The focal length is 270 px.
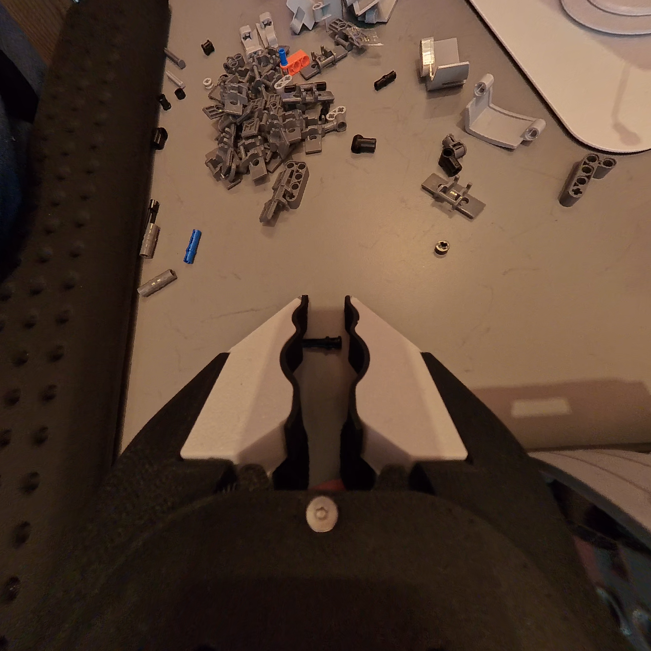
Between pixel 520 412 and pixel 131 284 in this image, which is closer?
pixel 520 412

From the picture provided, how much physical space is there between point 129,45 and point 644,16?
36.6 centimetres

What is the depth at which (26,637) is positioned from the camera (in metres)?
0.117

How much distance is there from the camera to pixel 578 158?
0.528 feet

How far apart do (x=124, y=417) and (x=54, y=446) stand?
0.031 meters

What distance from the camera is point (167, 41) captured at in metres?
0.250

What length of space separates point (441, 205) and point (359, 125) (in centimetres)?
8.7

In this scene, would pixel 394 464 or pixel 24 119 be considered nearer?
pixel 394 464

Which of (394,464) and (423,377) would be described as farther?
(423,377)

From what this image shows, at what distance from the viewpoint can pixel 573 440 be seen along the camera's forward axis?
125 millimetres

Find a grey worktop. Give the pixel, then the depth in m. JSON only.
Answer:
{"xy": [493, 281], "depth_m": 0.150}

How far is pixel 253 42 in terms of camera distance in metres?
0.228

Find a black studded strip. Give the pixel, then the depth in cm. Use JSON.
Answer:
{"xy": [70, 246], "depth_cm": 17.4}

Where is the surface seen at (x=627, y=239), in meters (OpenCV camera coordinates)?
(0.160, -0.046, 0.145)

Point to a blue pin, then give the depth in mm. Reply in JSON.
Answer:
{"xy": [192, 245], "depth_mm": 182}

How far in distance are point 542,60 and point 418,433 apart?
0.259m

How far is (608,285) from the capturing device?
14.0cm

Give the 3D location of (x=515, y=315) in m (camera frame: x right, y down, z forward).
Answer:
(0.100, -0.005, 0.144)

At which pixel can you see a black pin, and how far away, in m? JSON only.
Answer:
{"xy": [322, 342], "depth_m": 0.151}

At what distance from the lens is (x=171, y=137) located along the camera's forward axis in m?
0.218

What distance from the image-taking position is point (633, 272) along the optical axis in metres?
0.140
